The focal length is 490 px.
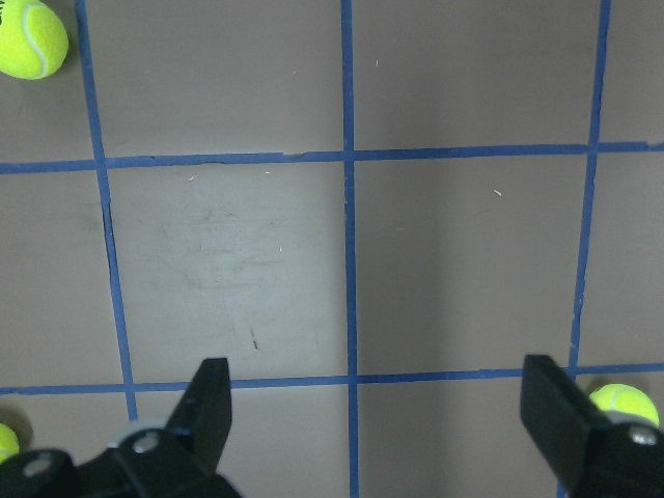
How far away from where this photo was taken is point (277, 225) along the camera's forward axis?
49.5cm

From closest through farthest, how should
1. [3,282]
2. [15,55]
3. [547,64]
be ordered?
[15,55], [547,64], [3,282]

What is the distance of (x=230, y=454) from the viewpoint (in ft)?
1.815

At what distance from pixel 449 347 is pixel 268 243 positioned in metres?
0.227

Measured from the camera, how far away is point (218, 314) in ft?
1.689

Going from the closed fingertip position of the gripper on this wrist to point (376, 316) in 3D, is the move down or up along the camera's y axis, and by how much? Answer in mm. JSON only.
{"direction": "down", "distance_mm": 36}

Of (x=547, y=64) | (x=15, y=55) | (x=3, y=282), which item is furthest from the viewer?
(x=3, y=282)

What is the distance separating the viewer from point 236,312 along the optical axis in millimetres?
515

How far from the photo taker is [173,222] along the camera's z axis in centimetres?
49.1

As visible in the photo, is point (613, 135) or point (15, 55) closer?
point (15, 55)

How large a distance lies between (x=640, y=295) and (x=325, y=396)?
36.1 centimetres

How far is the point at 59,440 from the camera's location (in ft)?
1.781

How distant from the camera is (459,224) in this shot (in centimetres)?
49.9

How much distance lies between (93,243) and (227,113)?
0.191 metres

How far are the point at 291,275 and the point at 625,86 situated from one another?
38.0 cm

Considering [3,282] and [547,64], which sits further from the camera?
[3,282]

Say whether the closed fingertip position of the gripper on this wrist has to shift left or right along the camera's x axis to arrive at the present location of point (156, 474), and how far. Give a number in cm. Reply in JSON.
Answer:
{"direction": "left", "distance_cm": 4.5}

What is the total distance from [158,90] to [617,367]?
22.30 inches

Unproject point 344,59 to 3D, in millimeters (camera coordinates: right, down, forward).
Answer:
(4, -177, 459)

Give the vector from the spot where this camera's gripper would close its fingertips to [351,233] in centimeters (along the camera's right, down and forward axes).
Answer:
(-0.1, -5.2, 33.9)

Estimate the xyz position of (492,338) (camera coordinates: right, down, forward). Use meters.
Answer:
(0.166, 0.100, 0.530)

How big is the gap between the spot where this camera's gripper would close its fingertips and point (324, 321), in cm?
36.4

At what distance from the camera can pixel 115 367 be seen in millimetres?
525

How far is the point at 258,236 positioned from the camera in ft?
1.629

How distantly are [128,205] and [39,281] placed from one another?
0.126 metres

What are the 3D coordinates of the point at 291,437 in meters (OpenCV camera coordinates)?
(-0.056, 0.216, 0.550)
